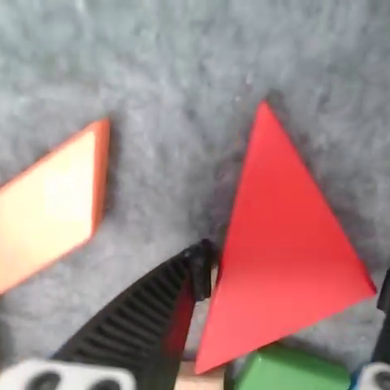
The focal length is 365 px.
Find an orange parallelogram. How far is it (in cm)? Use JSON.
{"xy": [41, 211], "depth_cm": 10.3}
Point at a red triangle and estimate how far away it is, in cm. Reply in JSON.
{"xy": [283, 236], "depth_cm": 10.7}
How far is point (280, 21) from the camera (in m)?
0.09
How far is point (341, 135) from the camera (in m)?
0.10
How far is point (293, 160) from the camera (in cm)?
9.8
